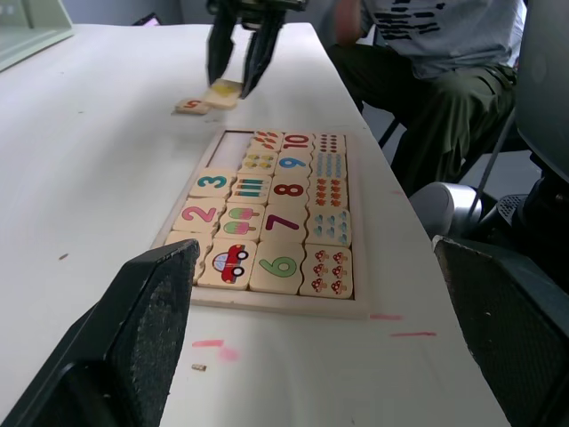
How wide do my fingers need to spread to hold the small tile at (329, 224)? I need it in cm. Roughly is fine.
3
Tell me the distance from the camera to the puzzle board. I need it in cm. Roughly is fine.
24
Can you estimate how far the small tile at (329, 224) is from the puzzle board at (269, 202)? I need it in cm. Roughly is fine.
5
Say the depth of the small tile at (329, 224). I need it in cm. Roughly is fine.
23
